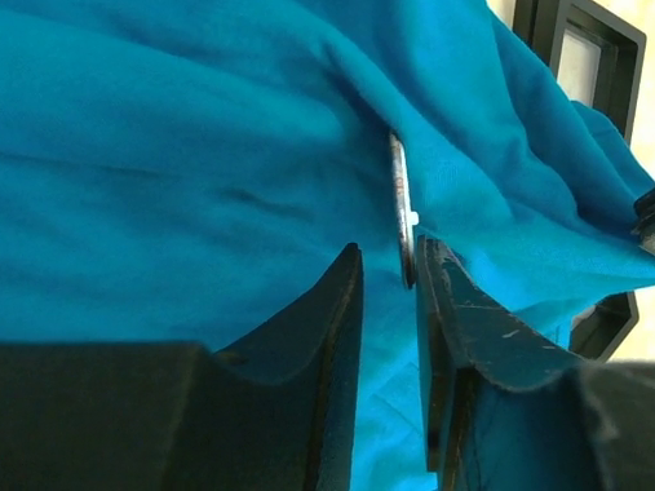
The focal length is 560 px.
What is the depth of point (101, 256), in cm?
13.9
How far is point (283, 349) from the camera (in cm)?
7.9
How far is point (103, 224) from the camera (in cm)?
13.8
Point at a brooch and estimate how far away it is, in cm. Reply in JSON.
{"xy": [401, 209], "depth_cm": 14.3}
